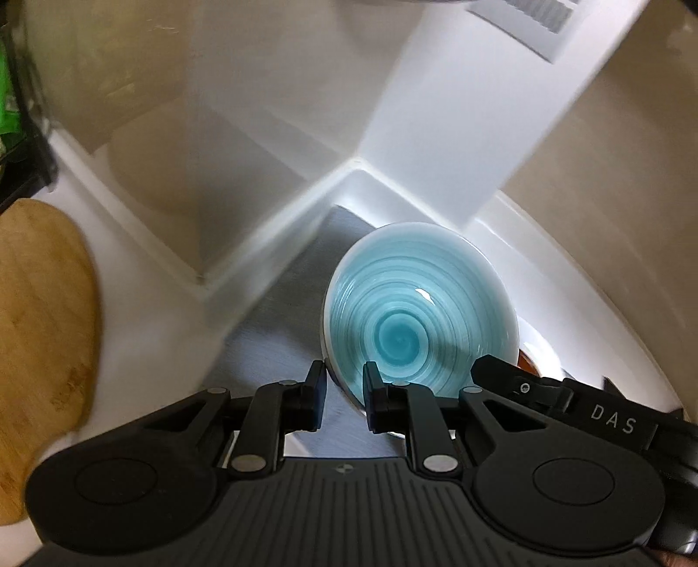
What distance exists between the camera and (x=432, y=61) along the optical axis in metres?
0.234

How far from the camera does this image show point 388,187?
0.354m

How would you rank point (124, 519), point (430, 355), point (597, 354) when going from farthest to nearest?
1. point (597, 354)
2. point (430, 355)
3. point (124, 519)

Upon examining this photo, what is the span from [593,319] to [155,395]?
2.045 feet

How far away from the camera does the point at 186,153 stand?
136mm

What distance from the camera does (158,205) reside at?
0.191 meters

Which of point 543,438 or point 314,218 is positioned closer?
point 543,438

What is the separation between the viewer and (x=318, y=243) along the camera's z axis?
0.331 metres

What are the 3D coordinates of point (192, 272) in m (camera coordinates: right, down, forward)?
(-0.118, -0.015, 0.231)

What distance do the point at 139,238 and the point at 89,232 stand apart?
0.327 ft

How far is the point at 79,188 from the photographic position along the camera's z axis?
0.865 ft

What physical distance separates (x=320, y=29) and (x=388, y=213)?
0.249 metres

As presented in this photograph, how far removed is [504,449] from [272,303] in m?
0.253

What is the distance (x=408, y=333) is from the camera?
202mm

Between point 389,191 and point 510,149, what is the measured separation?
0.145m

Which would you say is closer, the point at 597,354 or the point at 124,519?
the point at 124,519

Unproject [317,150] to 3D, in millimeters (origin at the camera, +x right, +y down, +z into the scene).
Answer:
(-24, -121, 259)

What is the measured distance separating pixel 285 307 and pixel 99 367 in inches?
7.07

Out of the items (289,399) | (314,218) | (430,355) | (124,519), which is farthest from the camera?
(314,218)

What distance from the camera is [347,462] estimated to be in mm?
62

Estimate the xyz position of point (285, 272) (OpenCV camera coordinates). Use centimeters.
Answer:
(-5.8, -1.9, 30.8)

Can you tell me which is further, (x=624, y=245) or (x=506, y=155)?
(x=624, y=245)

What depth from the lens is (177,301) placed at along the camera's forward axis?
26.4 cm
